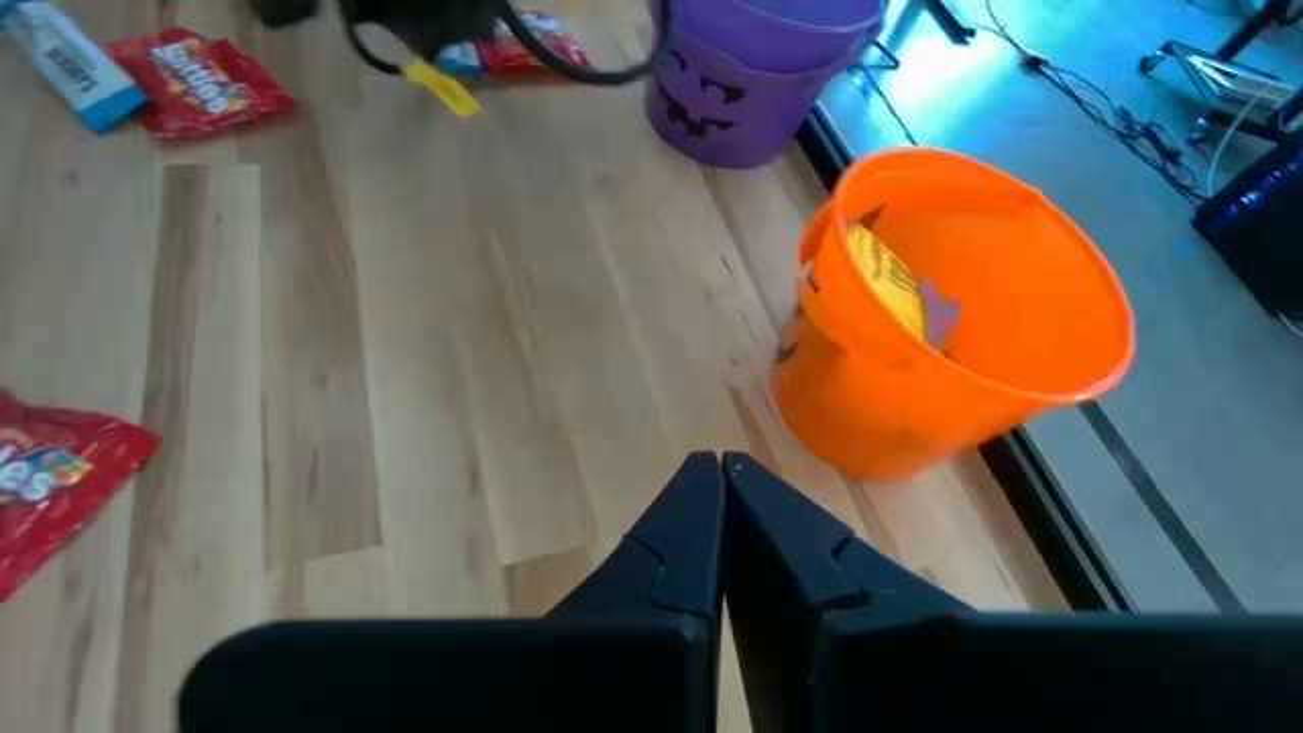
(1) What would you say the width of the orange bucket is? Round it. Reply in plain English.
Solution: I'd estimate 16 cm.
